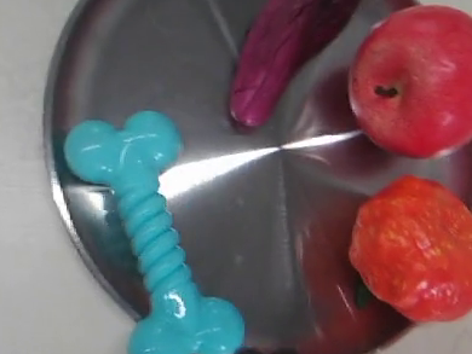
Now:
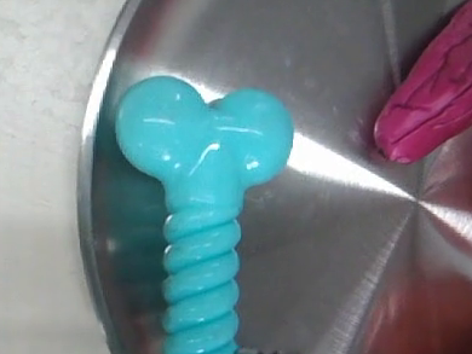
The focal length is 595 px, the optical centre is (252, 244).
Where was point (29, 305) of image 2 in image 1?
[53, 293]
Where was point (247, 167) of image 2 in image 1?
[155, 158]
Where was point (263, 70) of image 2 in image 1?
[146, 100]
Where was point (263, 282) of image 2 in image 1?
[197, 232]
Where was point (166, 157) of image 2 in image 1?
[102, 167]
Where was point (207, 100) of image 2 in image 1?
[116, 127]
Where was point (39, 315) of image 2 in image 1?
[61, 298]
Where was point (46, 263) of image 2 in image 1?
[54, 264]
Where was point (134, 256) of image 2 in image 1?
[107, 240]
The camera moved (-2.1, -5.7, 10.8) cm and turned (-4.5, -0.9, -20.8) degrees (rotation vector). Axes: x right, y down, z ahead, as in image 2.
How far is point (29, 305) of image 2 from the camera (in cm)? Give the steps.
Same point in image 1: (53, 293)
Lens distortion: small
Without the rotation = (53, 293) rotated by (4.5, 0.9, 20.8) degrees = (67, 175)
Disparity in y = 175 - 305 = -130 px
Pixels from centre = 175 - 244 = -69 px
Depth = (focal length × move down - pixels from centre × move ahead) / disparity = (595 × (-5.7) - (-69) × 10.8) / (-130) = (-3391.5 - (-745.2)) / (-130) = -2646.3 / (-130) = 20.4 cm
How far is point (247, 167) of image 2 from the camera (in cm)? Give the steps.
Same point in image 1: (155, 158)
Lens distortion: small
Without the rotation = (155, 158) rotated by (4.5, 0.9, 20.8) degrees = (209, 83)
Disparity in y = 83 - 167 = -84 px
Pixels from centre = 83 - 244 = -161 px
Depth = (focal length × move down - pixels from centre × move ahead) / disparity = (595 × (-5.7) - (-161) × 10.8) / (-84) = (-3391.5 - (-1738.8)) / (-84) = -1652.7 / (-84) = 19.7 cm
